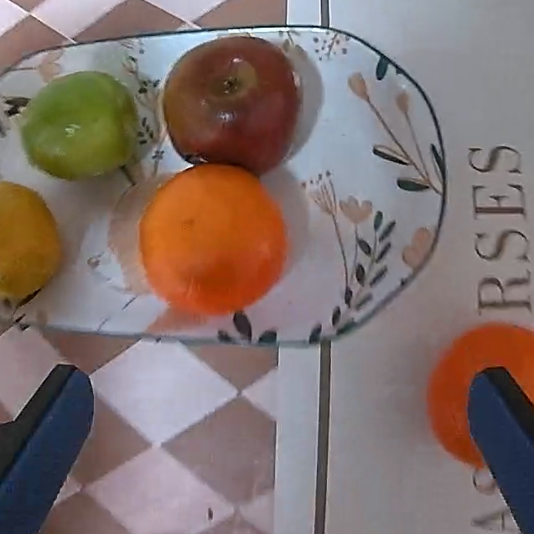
What would you say the width of the dull orange located at (209, 233) is?
Answer: About 0.061 m.
Tell me the width of the red apple located at (232, 93) in the real world.
Answer: About 0.059 m.
Compare the oval patterned plate with the dull orange located at (209, 233): which one is closer to the camera?
Answer: The dull orange.
